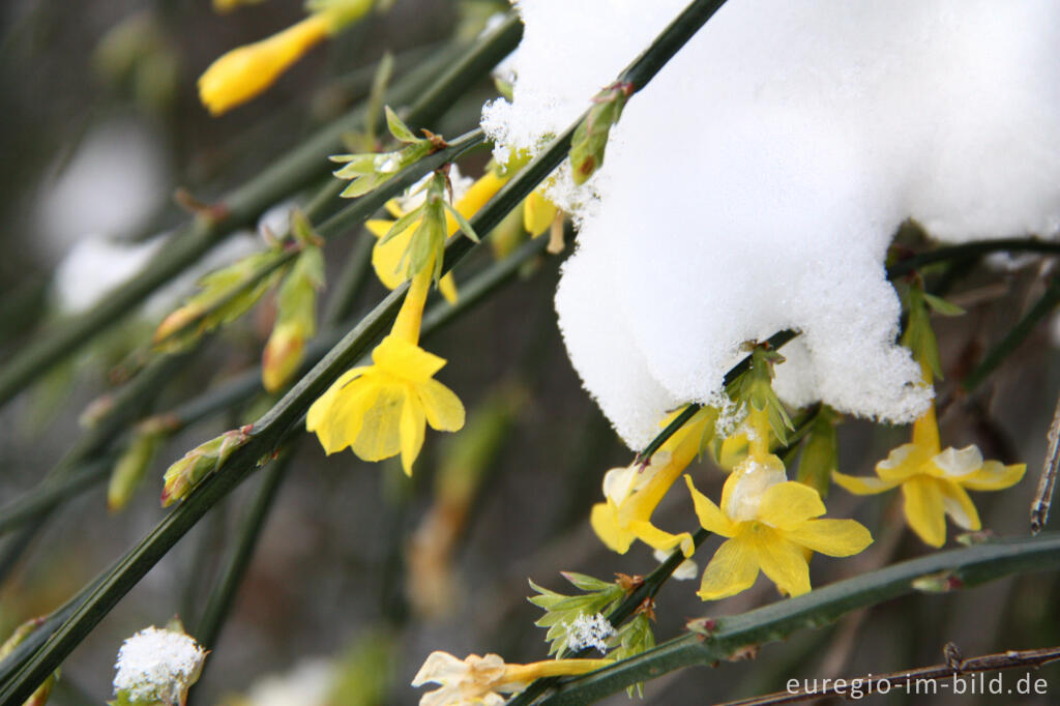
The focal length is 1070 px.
Distance, the green leaf at pixel <820, 453> to the yellow jasmine flower at pixel <388, 394>? A rough figure will do.
Answer: 6 cm
The length of the green leaf at pixel <820, 453> is what? A rough figure will do.
Answer: 1 cm
What size is the yellow jasmine flower at pixel <388, 394> along its longest edge? A rough figure will do.
Answer: 2 cm
What depth would a depth sensor at the camera report for the green leaf at pixel <820, 453>? A rough figure will do.
Answer: 14 cm
